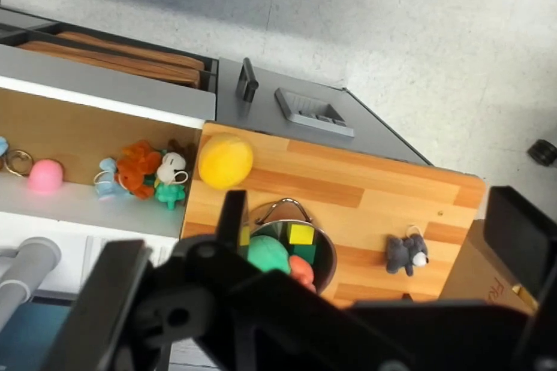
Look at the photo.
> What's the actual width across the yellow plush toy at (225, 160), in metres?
0.062 m
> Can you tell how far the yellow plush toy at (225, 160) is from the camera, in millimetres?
507 mm
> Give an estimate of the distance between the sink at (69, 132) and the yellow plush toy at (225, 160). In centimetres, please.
24.3 cm
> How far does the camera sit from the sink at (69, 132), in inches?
23.3 in
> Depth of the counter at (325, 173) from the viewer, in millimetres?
563 mm
